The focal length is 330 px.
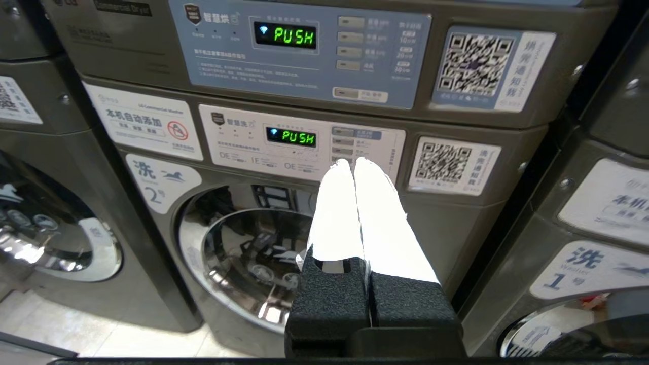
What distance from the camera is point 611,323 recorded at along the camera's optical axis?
0.545 m

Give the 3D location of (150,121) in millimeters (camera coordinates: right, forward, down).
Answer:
(-266, 498, -94)

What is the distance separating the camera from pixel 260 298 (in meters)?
0.817

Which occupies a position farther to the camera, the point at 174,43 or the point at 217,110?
the point at 217,110

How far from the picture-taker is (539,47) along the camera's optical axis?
1.066 ft

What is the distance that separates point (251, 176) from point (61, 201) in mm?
532

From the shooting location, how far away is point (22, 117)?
57.1 centimetres

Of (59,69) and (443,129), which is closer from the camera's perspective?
(443,129)

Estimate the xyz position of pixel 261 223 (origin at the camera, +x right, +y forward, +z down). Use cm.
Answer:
(-12.4, 62.3, 7.4)

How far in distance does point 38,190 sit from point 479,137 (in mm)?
900

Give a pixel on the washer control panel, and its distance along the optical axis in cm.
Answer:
(299, 142), 46.0 cm

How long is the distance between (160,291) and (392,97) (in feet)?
3.018

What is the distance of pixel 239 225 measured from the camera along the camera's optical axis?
642 mm

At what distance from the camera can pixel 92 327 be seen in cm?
118.9

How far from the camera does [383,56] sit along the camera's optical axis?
35.5 cm

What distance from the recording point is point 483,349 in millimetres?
722

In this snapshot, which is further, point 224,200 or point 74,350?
point 74,350

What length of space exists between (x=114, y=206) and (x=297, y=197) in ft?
1.511
